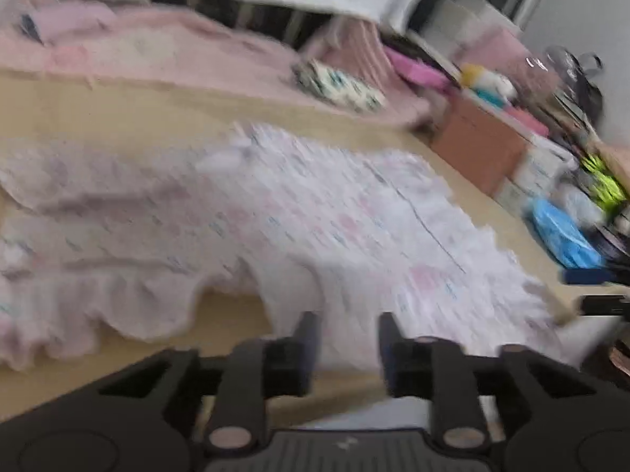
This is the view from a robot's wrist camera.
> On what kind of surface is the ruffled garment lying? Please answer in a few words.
A flat, tan surface
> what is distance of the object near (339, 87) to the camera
66.6cm.
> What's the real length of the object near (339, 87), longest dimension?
18.2cm.
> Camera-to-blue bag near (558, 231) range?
58.3cm.
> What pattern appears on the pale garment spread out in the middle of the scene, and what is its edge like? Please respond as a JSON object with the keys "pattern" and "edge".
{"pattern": "small pink and grey print on a pale background", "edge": "ruffled"}
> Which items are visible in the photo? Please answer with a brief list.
Ruffled printed garment, pink fabric, brown box, blue plastic-like item, assorted clutter, black gripper
